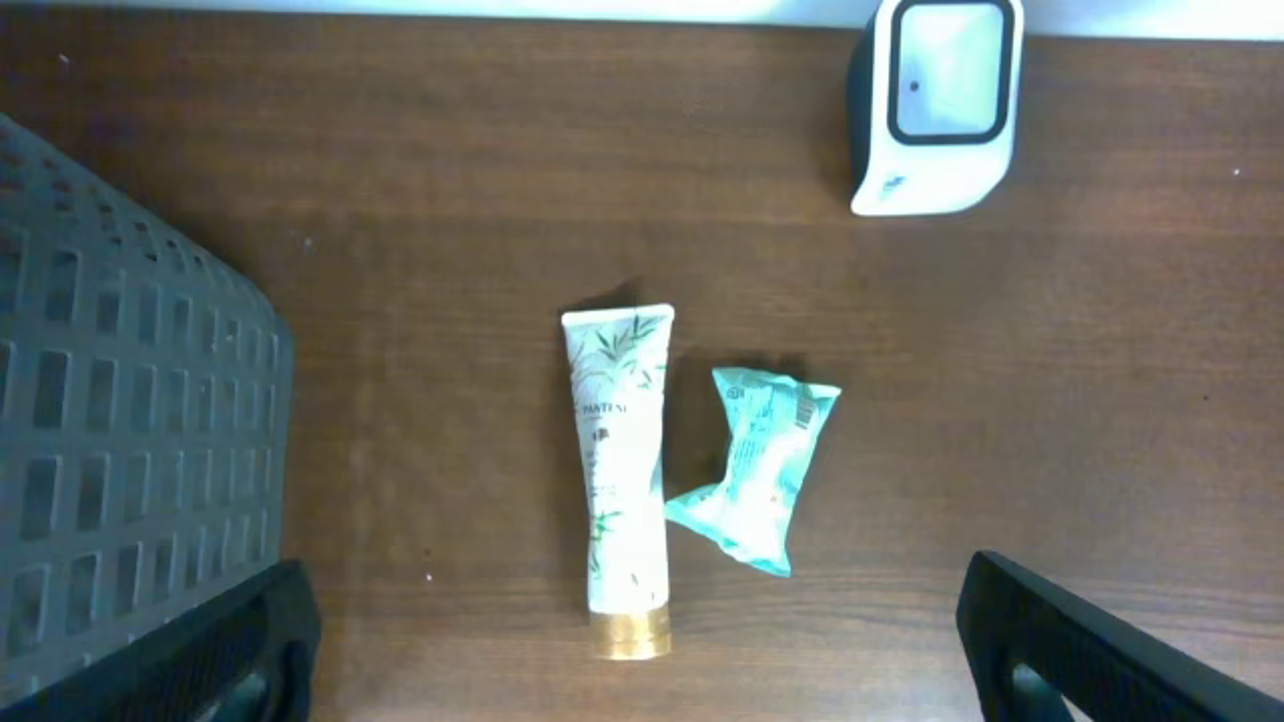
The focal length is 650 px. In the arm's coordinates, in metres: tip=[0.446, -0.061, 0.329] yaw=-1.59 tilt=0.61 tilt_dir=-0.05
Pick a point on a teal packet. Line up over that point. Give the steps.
Teal packet: pixel (737, 510)
Where the gripper would land: (630, 492)
Error right in the picture ≈ 0.062 m
Error up in the picture ≈ -0.010 m
Picture right, in the arm's axes = (cos(yaw), sin(yaw)) = (cos(-1.59), sin(-1.59)) = (-0.019, -1.000)
Picture up, in the arm's axes = (-sin(yaw), cos(yaw)) = (1.000, -0.019)
Move = error right × picture right + error up × picture up = 0.062 × (-0.019, -1.000) + (-0.010) × (1.000, -0.019) = (-0.011, -0.062) m
New position = tip + move = (0.446, -0.061) + (-0.011, -0.062) = (0.435, -0.123) m
Distance to move = √((-0.011)² + (-0.062)²) = 0.063 m
Lined up before moving (within 0.02 m)? 0.063 ≥ 0.02, so no
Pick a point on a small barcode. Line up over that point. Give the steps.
Small barcode: pixel (805, 402)
Where the gripper would land: (630, 492)
Error right in the picture ≈ 0.107 m
Error up in the picture ≈ 0.055 m
Picture right, in the arm's axes = (cos(yaw), sin(yaw)) = (cos(-1.59), sin(-1.59)) = (-0.019, -1.000)
Picture up, in the arm's axes = (-sin(yaw), cos(yaw)) = (1.000, -0.019)
Move = error right × picture right + error up × picture up = 0.107 × (-0.019, -1.000) + 0.055 × (1.000, -0.019) = (0.053, -0.108) m
New position = tip + move = (0.446, -0.061) + (0.053, -0.108) = (0.499, -0.169) m
Distance to move = √(0.053² + (-0.108)²) = 0.120 m
Lined up before moving (within 0.02 m)? 0.120 ≥ 0.02, so no
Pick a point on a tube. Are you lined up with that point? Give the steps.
Tube: pixel (616, 339)
Where the gripper would land: (630, 492)
Error right in the picture ≈ -0.010 m
Error up in the picture ≈ 0.094 m
Picture right, in the arm's axes = (cos(yaw), sin(yaw)) = (cos(-1.59), sin(-1.59)) = (-0.019, -1.000)
Picture up, in the arm's axes = (-sin(yaw), cos(yaw)) = (1.000, -0.019)
Move = error right × picture right + error up × picture up = -0.010 × (-0.019, -1.000) + 0.094 × (1.000, -0.019) = (0.094, 0.008) m
New position = tip + move = (0.446, -0.061) + (0.094, 0.008) = (0.540, -0.053) m
Distance to move = √(0.094² + 0.008²) = 0.094 m
Lined up (within 0.02 m)? 0.094 ≥ 0.02, so no
